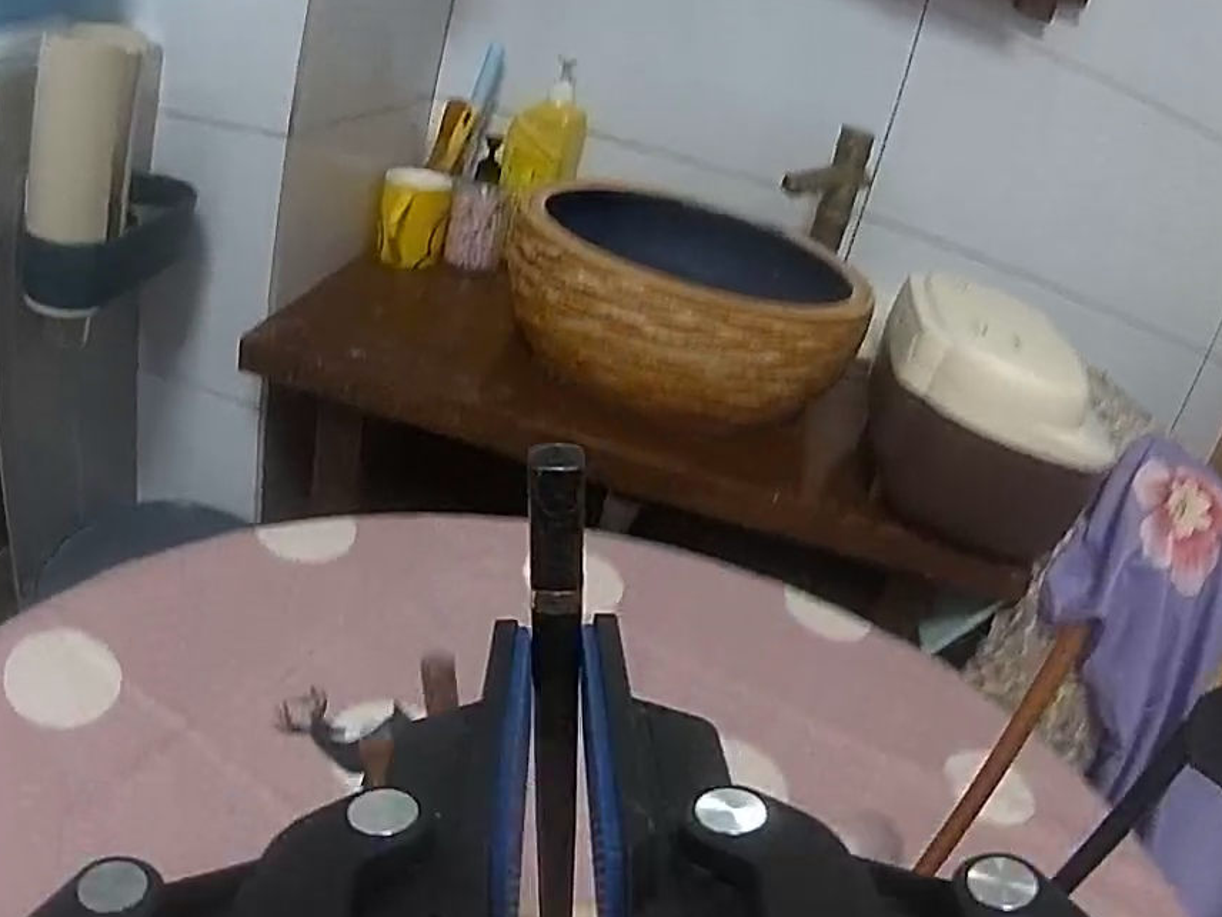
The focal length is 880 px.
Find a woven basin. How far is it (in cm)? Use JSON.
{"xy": [677, 307], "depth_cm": 73.8}
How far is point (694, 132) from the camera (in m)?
1.08
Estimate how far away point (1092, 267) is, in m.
1.03
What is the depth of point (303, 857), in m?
0.07
